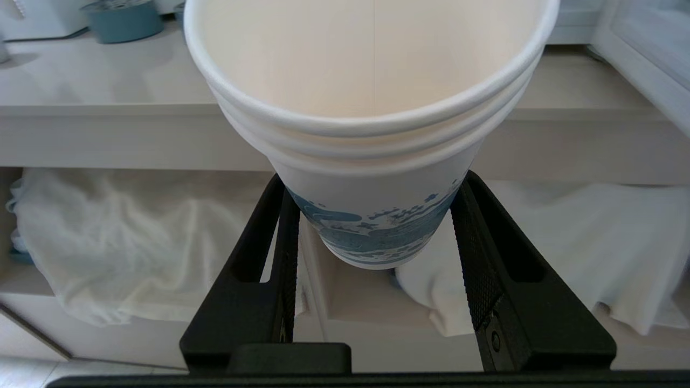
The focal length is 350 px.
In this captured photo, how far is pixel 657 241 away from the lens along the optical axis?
0.566 meters

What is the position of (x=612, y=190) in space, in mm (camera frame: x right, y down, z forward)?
(406, -5, 526)

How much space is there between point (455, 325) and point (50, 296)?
3.001 ft

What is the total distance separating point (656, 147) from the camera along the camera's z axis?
0.363 meters

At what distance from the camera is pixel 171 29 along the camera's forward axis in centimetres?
64.0

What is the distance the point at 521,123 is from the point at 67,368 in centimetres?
139.0

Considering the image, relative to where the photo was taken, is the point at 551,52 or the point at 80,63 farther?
the point at 80,63

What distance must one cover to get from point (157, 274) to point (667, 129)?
90.5 cm

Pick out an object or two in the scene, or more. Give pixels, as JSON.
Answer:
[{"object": "cup", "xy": [372, 161]}]

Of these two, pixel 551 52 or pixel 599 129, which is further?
pixel 551 52

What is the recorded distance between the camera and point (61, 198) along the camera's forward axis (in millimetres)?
796

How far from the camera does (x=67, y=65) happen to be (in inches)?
21.02

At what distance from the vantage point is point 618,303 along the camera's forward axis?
0.665m

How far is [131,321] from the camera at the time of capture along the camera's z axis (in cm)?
84.1

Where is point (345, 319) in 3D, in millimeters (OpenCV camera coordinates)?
(2, 257, 720)

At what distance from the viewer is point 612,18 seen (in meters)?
0.354

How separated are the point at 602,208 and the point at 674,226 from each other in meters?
0.110

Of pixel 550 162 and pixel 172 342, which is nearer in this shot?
pixel 550 162
